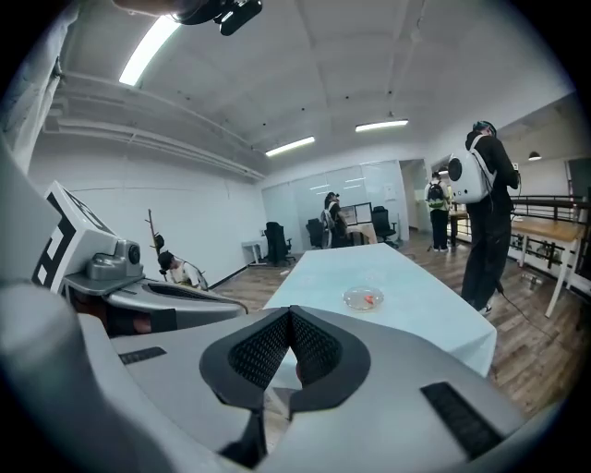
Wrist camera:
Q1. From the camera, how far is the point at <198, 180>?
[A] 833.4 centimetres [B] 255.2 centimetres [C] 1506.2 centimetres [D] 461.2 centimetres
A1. B

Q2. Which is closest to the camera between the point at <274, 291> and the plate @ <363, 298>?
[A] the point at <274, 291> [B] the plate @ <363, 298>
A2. B

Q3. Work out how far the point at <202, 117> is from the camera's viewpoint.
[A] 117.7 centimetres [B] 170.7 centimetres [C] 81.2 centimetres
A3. B

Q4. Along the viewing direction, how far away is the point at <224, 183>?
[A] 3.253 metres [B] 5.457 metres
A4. A

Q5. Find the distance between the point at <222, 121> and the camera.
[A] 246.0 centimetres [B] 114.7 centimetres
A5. A

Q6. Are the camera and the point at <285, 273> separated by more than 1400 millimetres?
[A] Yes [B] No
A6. A

